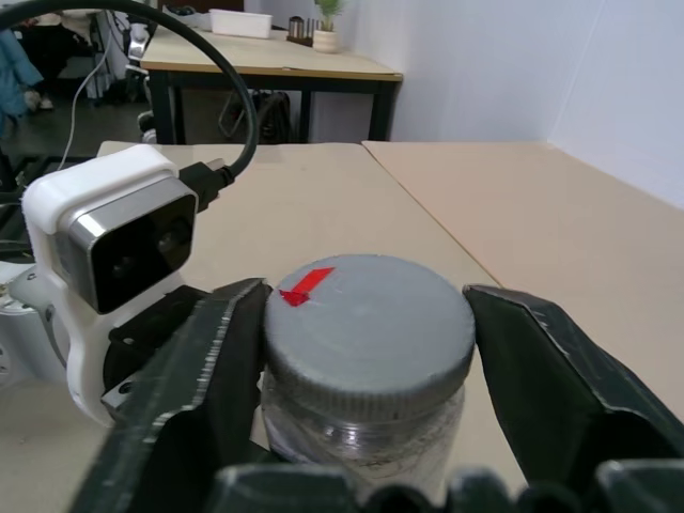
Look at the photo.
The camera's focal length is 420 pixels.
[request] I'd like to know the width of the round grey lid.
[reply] About 1.7 inches, judging by the image.
